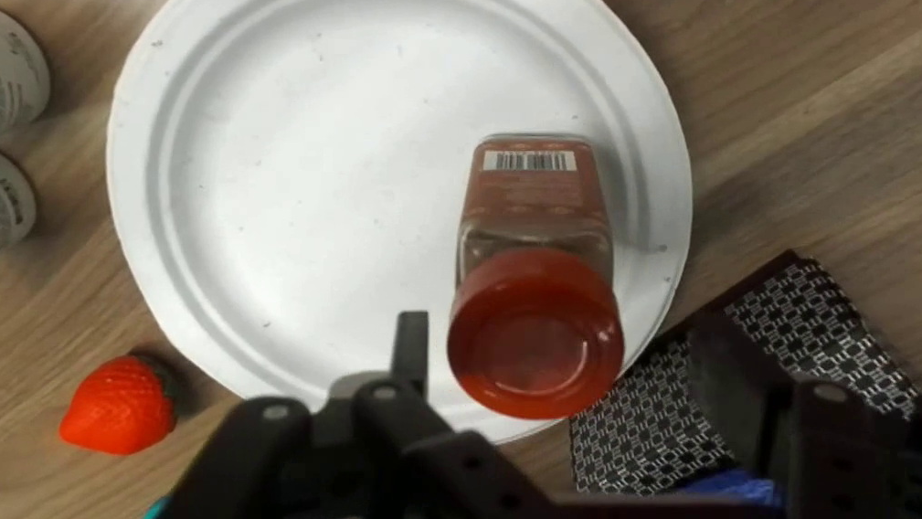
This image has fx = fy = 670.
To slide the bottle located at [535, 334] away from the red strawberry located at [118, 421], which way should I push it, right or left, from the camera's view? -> right
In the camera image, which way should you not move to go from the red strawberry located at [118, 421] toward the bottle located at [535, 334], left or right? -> left
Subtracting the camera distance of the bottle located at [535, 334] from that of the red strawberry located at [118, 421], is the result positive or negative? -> positive
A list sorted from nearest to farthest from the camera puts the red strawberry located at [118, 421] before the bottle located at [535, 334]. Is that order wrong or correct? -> wrong
